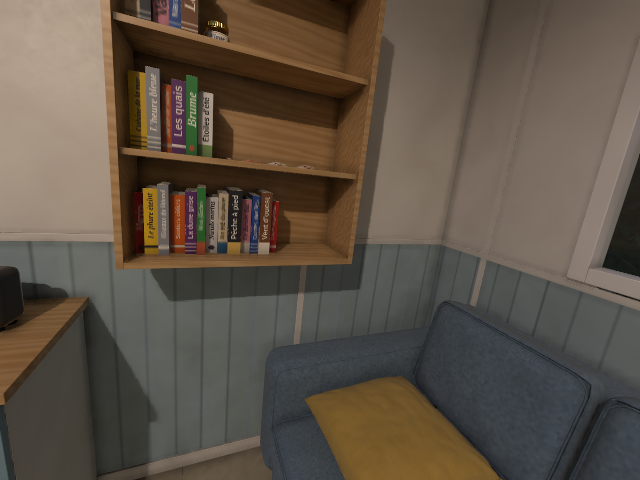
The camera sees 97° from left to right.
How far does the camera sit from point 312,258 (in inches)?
37.61

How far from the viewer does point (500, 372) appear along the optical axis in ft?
2.793

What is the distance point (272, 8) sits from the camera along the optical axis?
908mm

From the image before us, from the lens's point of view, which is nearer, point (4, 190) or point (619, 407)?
point (619, 407)

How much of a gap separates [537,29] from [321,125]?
0.857 m

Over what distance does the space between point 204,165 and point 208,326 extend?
603 mm

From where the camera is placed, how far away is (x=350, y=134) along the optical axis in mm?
984

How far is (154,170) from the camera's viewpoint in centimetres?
89.3

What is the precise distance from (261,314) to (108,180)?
702 millimetres

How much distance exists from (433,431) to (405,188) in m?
0.914

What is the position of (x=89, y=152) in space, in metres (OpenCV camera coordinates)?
(-0.680, -0.258, 0.829)

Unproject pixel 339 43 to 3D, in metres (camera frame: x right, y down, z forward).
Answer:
(0.070, -0.706, 1.010)

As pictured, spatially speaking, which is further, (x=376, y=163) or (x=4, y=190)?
(x=376, y=163)

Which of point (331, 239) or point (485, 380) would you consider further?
point (331, 239)

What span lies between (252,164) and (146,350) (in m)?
0.787

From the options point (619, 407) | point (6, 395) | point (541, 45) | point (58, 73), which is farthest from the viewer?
point (541, 45)

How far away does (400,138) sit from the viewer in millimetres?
1204

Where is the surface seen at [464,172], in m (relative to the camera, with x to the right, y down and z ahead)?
(0.673, -0.314, 1.309)

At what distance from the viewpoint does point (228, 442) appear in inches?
48.89

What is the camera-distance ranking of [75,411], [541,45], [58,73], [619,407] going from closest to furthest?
1. [619,407]
2. [58,73]
3. [75,411]
4. [541,45]

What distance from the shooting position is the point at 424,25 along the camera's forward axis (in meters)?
1.122

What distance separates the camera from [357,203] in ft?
3.121

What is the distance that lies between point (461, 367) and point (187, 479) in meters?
1.160
